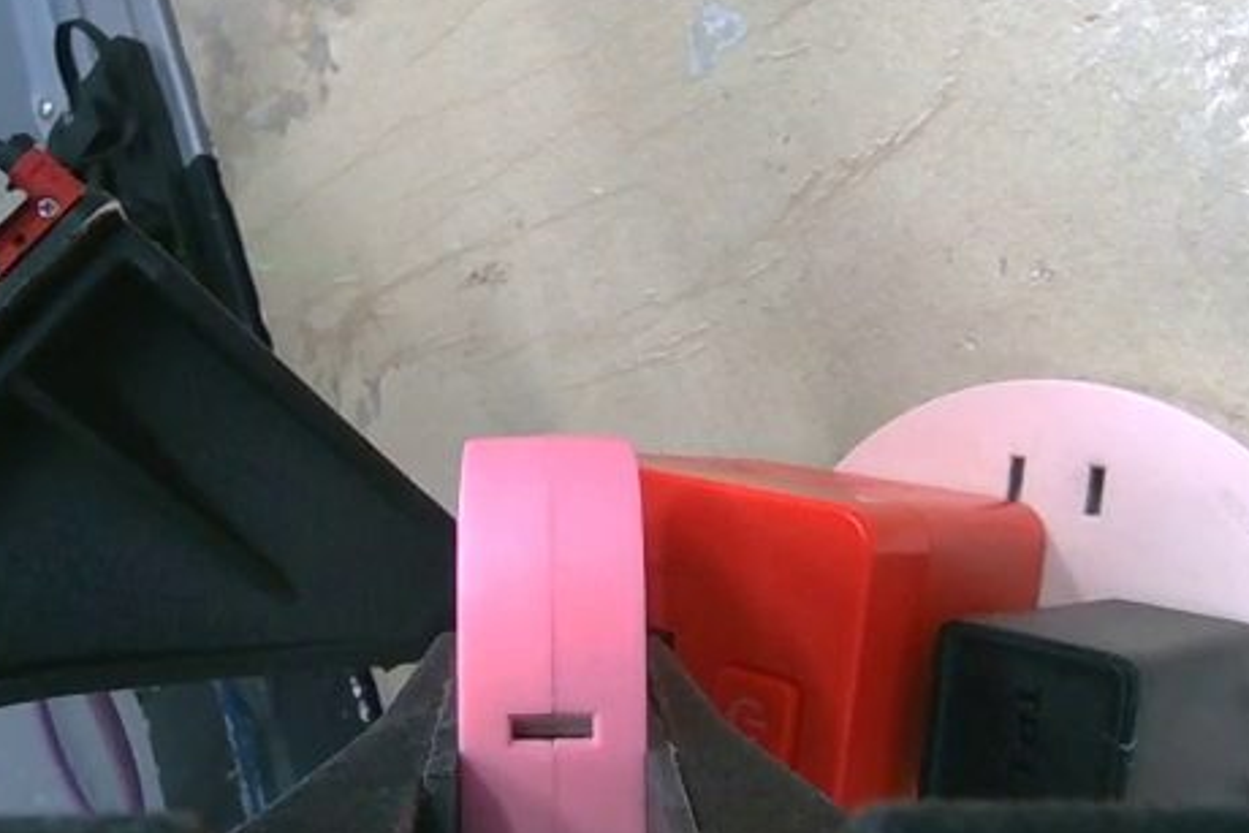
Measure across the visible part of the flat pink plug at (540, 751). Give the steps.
True size ≈ 1.5 cm
Edge pixels: (460, 751), (647, 751)
Size in pixels = 647 - 460 = 187 px
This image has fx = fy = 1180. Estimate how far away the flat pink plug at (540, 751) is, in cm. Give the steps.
Distance from the camera = focal length × true size / size in pixels = 1180 × 1.5 / 187 = 9.5 cm
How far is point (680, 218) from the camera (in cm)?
27.6
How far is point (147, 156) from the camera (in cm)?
42.3
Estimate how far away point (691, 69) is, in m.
0.276
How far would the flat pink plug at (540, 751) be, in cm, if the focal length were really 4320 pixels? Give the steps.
Distance from the camera = focal length × true size / size in pixels = 4320 × 1.5 / 187 = 34.7 cm
